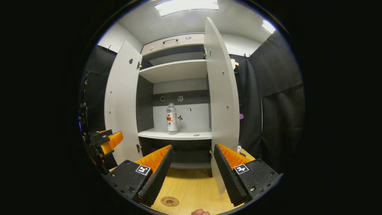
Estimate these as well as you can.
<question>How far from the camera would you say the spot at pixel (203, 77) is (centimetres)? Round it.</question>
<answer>Its depth is about 66 cm.</answer>
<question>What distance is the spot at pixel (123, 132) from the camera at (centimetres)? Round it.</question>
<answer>Somewhere near 39 cm.</answer>
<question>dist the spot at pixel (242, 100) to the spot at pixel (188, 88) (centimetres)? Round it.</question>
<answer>They're about 64 cm apart.</answer>
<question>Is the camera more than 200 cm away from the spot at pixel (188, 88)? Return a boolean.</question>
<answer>False</answer>
